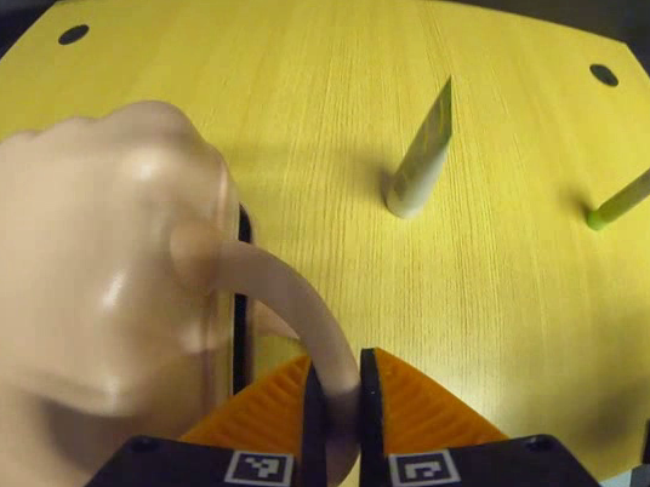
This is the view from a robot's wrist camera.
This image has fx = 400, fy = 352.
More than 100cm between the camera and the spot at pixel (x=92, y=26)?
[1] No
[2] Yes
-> 1
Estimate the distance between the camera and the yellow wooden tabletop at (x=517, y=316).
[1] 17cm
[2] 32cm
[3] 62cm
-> 2
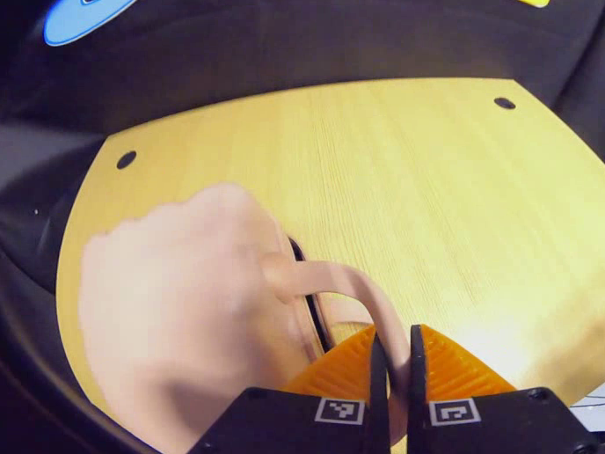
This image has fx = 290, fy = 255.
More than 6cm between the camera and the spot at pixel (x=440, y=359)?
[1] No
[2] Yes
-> 2
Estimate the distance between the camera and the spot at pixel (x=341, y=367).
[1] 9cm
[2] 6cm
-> 1
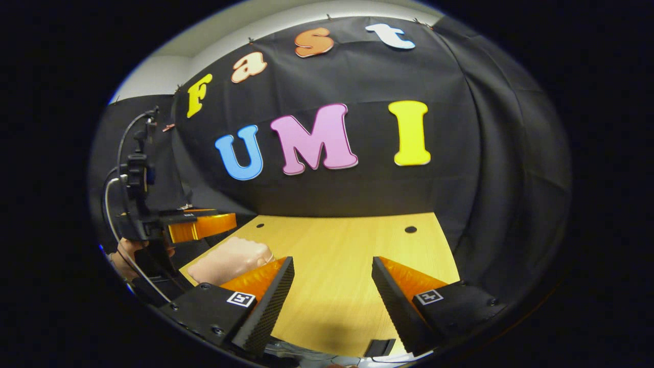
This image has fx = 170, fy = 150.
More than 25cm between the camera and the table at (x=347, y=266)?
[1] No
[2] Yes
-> 2
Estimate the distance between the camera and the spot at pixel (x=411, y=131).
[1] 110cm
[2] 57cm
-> 2
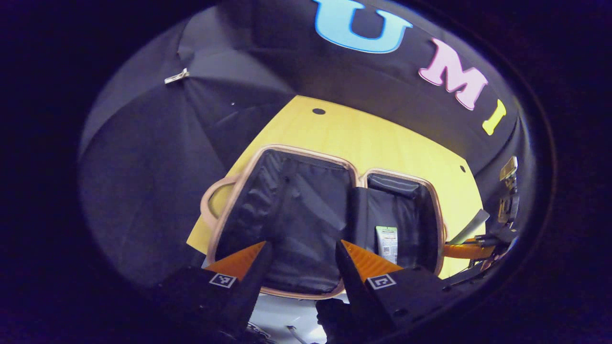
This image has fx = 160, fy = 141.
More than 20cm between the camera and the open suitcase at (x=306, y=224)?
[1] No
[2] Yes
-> 2
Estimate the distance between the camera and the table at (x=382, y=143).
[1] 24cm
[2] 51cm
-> 2
